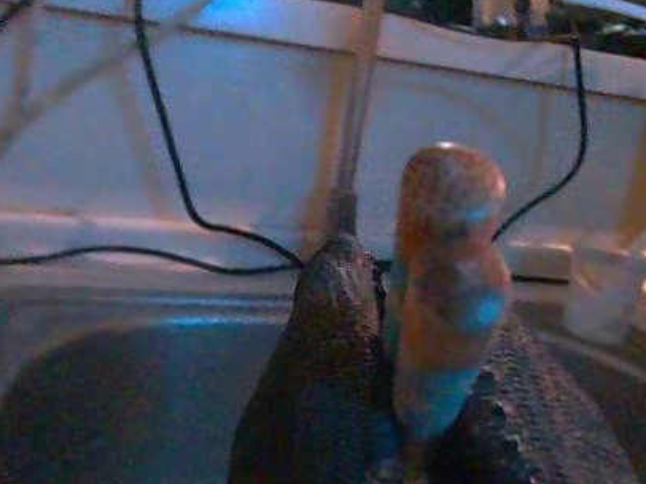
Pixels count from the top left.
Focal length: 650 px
Checking the point at 389,335 against the point at 482,85, the one with less depth is the point at 389,335.
Checking the point at 632,118 against the point at 212,42, the one with less depth is the point at 212,42.
In camera coordinates, the point at 338,88 has a depth of 0.535 metres.
